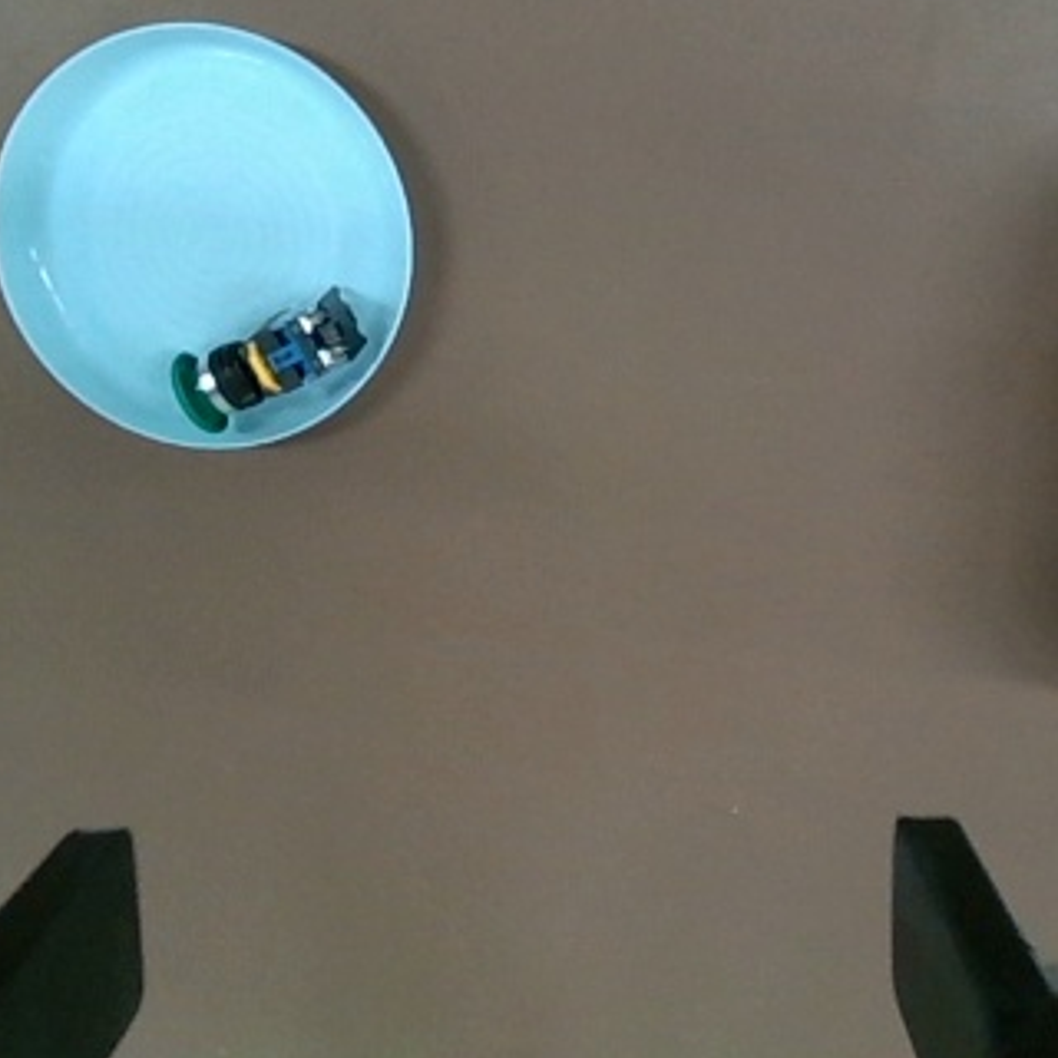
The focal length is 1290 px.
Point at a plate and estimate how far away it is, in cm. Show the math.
Location: (193, 183)
Endpoints: (201, 24), (201, 447)
Size in the image = 447 - 24 = 423 px
Physical size ≈ 18.2 cm
Distance from the camera = focal length · physical size / size in the image = 1290 · 18.2 / 423 = 55.5 cm
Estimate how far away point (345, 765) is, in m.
0.63
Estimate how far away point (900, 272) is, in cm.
55.5
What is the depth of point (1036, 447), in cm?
57.0
